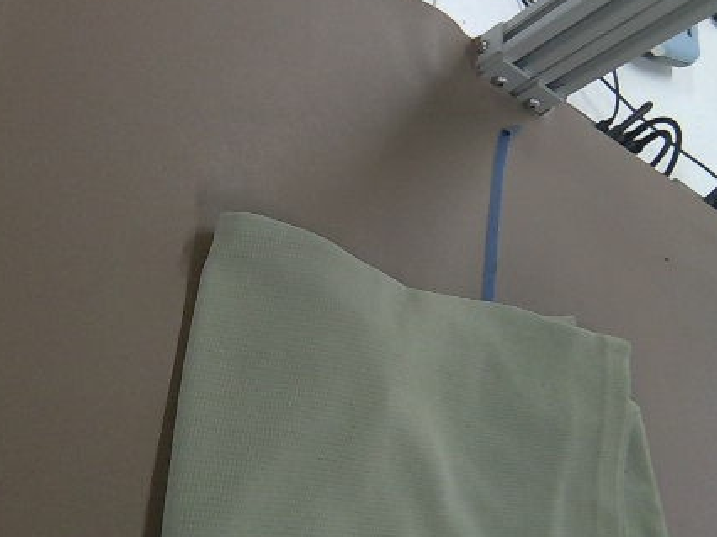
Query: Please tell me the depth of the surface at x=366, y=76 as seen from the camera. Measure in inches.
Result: 18.5 in.
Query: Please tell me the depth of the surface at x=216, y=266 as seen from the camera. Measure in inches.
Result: 14.4 in.
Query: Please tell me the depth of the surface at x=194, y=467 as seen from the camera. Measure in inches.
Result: 13.1 in.
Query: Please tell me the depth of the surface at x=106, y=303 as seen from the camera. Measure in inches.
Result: 13.0 in.
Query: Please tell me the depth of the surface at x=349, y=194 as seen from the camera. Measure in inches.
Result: 17.1 in.
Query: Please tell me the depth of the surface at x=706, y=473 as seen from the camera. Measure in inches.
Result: 22.4 in.
